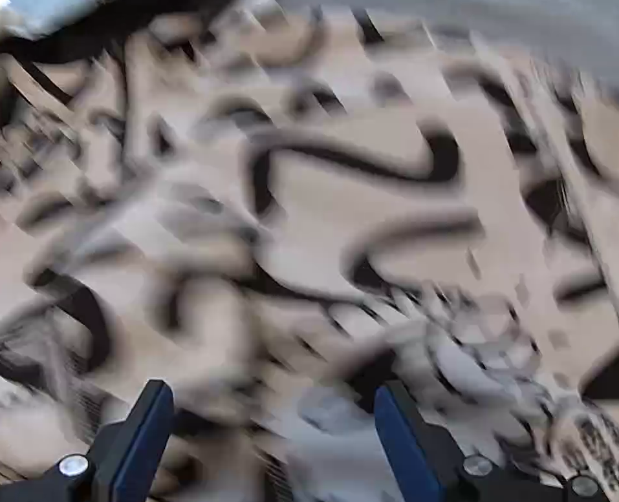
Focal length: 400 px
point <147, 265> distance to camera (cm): 18.1
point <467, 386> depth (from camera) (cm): 14.1
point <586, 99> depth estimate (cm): 20.0
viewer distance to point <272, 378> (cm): 15.3
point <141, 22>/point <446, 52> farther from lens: point <141, 22>
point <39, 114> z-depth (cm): 28.8
